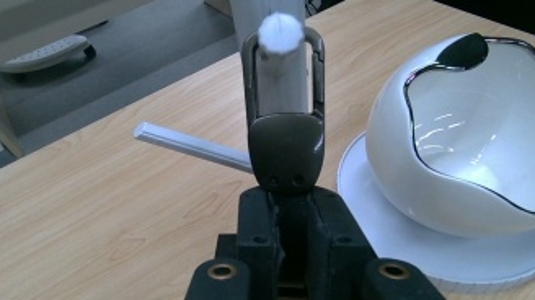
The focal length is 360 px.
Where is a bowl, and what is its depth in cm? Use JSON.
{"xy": [483, 124], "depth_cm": 26.0}
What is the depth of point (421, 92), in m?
0.23
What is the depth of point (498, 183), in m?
0.26
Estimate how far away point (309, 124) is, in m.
0.10
